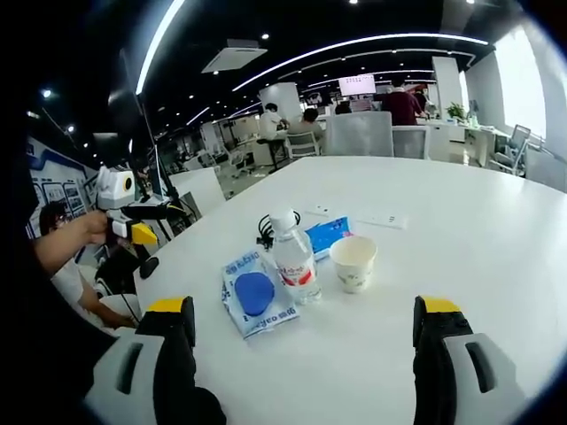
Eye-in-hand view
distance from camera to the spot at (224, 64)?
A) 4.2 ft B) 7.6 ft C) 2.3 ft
B) 7.6 ft
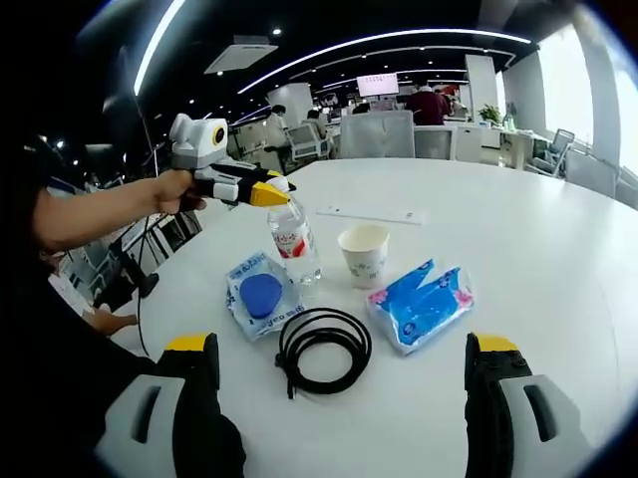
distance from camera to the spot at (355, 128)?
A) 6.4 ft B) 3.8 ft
B) 3.8 ft
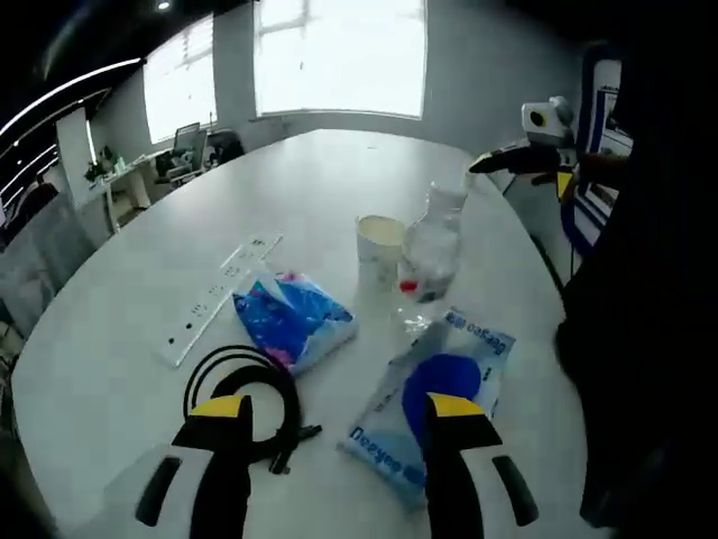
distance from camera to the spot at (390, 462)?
0.6 ft
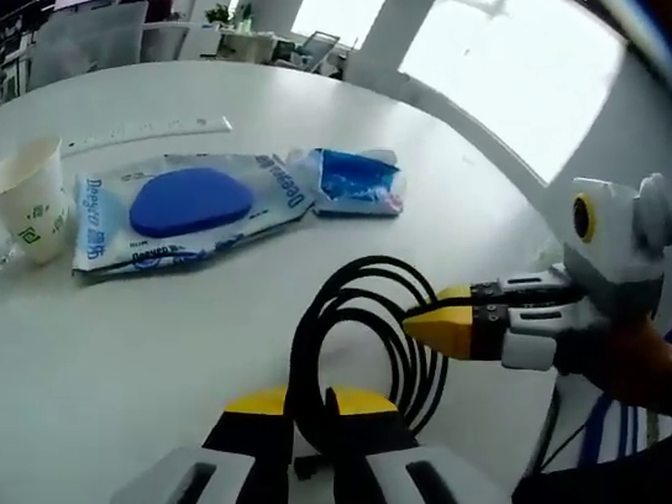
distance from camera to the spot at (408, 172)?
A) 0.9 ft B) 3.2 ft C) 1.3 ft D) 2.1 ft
C) 1.3 ft
